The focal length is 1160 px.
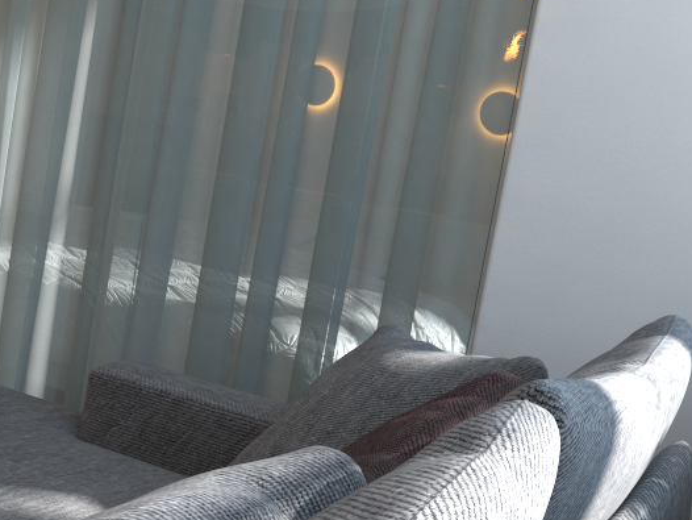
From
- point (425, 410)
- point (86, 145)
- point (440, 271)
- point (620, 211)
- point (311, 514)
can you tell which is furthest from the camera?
point (86, 145)

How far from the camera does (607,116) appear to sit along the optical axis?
212 cm

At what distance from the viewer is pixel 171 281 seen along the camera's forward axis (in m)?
2.49

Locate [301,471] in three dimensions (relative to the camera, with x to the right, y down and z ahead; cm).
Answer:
(-3, 15, 84)

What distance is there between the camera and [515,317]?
2.19m

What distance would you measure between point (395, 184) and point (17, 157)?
3.06 ft

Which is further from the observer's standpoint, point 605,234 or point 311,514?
point 605,234

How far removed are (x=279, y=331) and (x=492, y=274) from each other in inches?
18.4

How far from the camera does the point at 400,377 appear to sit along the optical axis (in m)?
1.77

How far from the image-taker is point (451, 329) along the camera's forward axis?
2.24 metres

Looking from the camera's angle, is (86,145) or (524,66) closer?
(524,66)

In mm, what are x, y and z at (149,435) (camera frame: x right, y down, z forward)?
(-357, 317, 2092)

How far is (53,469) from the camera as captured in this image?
188 cm

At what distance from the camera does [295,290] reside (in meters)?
2.37

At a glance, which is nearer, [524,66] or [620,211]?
[620,211]

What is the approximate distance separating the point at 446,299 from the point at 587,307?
0.88 ft

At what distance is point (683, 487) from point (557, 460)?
95 cm

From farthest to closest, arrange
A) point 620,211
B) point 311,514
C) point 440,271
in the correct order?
point 440,271 → point 620,211 → point 311,514

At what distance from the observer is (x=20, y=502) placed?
1702 mm

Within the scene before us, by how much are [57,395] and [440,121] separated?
3.56 ft

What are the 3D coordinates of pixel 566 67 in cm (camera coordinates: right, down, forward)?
(40, -35, 214)

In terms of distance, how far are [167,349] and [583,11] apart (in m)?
1.10

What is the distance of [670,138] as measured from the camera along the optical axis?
6.80ft
